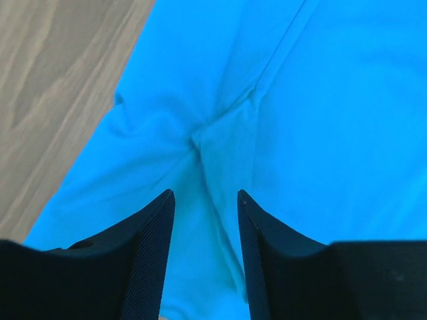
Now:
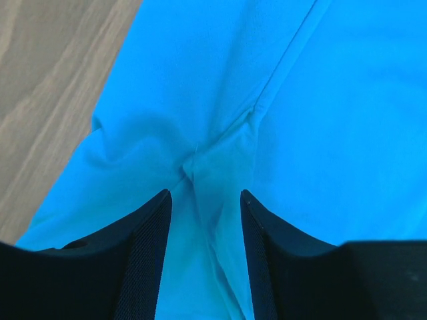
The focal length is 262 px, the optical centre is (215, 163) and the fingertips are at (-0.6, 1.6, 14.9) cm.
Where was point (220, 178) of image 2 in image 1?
[225, 150]
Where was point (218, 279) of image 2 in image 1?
[222, 244]
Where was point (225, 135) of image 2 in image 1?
[229, 112]
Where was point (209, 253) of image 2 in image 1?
[214, 218]
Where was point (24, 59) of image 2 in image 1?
[60, 45]
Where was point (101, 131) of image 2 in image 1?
[123, 106]
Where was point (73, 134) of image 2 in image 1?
[98, 109]
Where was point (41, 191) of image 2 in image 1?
[69, 159]
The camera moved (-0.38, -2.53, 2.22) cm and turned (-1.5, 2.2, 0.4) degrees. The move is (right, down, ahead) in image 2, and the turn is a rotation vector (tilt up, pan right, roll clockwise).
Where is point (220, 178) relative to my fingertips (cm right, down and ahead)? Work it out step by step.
In image 1: (225, 150)
Lens distortion: small
With the camera's turn undone = (225, 150) rotated by (1.5, -2.2, -0.4) degrees = (215, 143)
Parallax in y = 143 - 178 = -35 px
Pixels from centre = 143 - 163 = -20 px
Depth = (focal length · move down - pixels from centre · move ahead) / parallax = (262 · (-2.53) - (-20) · 2.22) / (-35) = (-662.86 - (-44.4)) / (-35) = -618.46 / (-35) = 17.7 cm
Right of the camera = (x - centre x) · depth / focal length = (220 - 215) · 17.7 / 262 = 0.3 cm
Down from the camera = (y - centre y) · depth / focal length = (178 - 163) · 17.7 / 262 = 1.0 cm
Offset = (right, down, depth) - fingertips = (0.3, 1.0, 17.7) - (-0.6, 1.6, 14.9) = (0.9, -0.6, 2.8) cm
Between the fingers? no
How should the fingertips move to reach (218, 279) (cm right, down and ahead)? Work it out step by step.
In image 1: (222, 244)
Lens distortion: small
With the camera's turn undone = (222, 244) rotated by (1.5, -2.2, -0.4) degrees = (212, 237)
Parallax in y = 237 - 279 = -42 px
Pixels from centre = 237 - 163 = 74 px
Depth = (focal length · move down - pixels from centre · move ahead) / parallax = (262 · (-2.53) - 74 · 2.22) / (-42) = (-662.86 - 164.28) / (-42) = -827.14 / (-42) = 19.7 cm
Right of the camera = (x - centre x) · depth / focal length = (218 - 215) · 19.7 / 262 = 0.2 cm
Down from the camera = (y - centre y) · depth / focal length = (279 - 163) · 19.7 / 262 = 8.7 cm
Offset = (right, down, depth) - fingertips = (0.2, 8.7, 19.7) - (-0.6, 1.6, 14.9) = (0.8, 7.1, 4.8) cm
Between the fingers? no
